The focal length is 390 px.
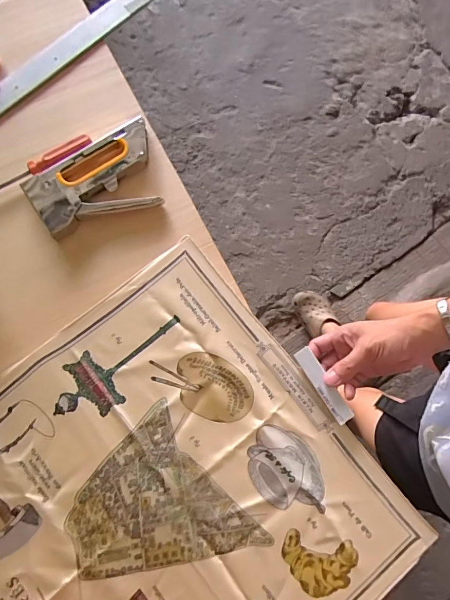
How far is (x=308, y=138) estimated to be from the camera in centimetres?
145.1

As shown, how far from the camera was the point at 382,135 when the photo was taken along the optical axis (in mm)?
1476

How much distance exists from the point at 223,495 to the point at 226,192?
1.124 meters

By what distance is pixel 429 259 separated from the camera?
1403mm

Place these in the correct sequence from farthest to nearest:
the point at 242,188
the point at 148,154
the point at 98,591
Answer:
the point at 242,188 > the point at 148,154 > the point at 98,591

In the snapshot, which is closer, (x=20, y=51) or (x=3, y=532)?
(x=3, y=532)

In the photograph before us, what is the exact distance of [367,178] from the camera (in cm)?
142.8

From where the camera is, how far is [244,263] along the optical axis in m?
1.332

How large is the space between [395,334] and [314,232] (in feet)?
3.263

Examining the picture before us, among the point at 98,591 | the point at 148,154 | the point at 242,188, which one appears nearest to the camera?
the point at 98,591

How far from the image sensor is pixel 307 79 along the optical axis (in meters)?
1.503

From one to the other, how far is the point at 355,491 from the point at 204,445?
177 millimetres

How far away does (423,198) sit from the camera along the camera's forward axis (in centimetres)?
145.7

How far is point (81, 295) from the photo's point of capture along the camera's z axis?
47.3cm

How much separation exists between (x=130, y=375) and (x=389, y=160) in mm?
1380

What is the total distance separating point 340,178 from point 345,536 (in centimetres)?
125.3

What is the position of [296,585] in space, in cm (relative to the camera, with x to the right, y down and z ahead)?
(7.6, 30.4, 41.7)

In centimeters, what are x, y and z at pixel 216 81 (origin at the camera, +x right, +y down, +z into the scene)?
(-3.2, -82.0, 147.1)

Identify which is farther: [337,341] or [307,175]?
[307,175]

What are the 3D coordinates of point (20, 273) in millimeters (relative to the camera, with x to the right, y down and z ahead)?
(-249, -32, 476)

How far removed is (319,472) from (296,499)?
0.039 m

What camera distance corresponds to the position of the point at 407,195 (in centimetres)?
145.1

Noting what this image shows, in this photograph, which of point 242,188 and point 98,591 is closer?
point 98,591
